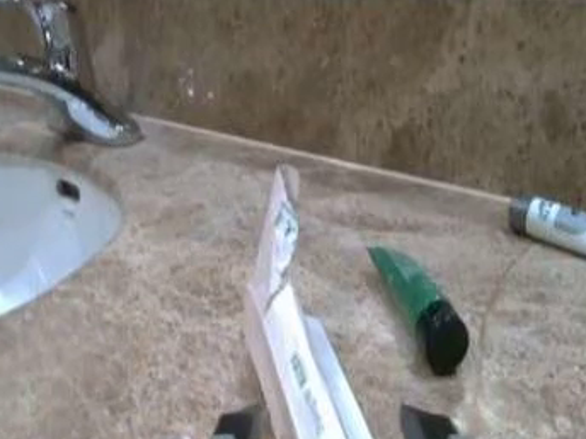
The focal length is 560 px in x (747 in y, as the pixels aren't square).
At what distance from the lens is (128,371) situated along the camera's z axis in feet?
0.966

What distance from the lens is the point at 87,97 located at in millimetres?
601

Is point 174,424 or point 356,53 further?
point 356,53

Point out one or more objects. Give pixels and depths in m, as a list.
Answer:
- green tube [411,302]: 0.300 m
- packet [295,359]: 0.226 m

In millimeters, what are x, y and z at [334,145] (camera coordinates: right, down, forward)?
(40, -52, 528)

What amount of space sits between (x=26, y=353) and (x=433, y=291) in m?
0.227

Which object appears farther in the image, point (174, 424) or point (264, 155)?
point (264, 155)

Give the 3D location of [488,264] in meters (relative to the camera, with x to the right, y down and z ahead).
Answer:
(0.130, 0.023, 0.367)

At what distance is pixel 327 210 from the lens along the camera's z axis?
44.5 cm

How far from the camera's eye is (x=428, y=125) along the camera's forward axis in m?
0.471

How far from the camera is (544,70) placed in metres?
0.411

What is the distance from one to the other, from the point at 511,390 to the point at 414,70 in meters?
0.254

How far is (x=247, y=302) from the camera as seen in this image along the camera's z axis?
0.964 feet

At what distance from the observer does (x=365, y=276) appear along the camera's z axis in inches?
14.22

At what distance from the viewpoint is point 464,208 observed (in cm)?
43.7

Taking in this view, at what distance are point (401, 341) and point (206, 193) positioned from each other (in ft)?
0.771

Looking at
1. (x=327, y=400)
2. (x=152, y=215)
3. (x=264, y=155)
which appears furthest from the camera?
(x=264, y=155)

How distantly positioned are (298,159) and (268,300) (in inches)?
11.35
